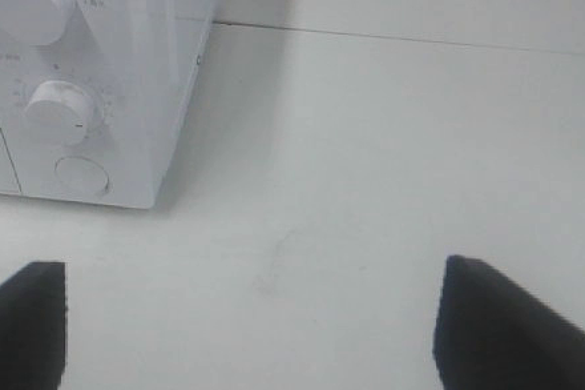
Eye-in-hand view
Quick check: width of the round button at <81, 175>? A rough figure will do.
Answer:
Approx. 3 centimetres
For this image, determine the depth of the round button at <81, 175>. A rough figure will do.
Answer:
Approx. 43 centimetres
